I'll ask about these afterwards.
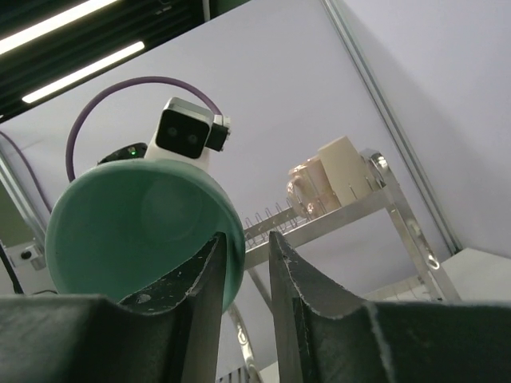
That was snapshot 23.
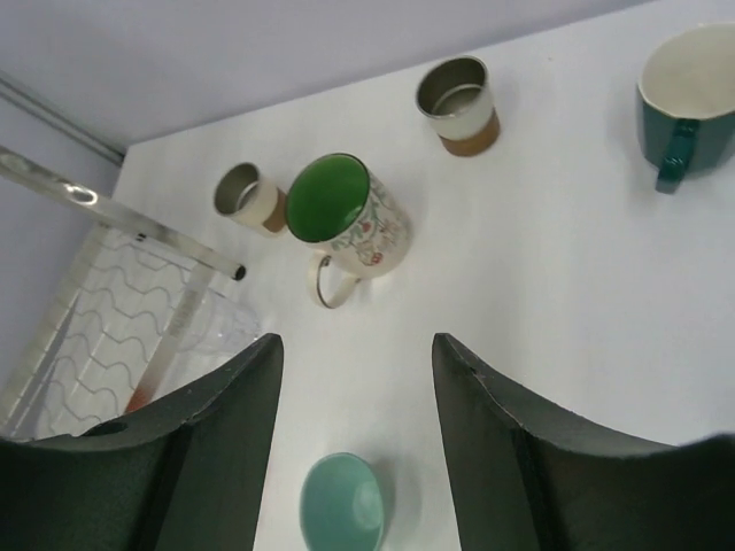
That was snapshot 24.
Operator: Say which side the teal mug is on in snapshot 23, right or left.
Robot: left
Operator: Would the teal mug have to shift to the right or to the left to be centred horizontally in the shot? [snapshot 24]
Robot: left
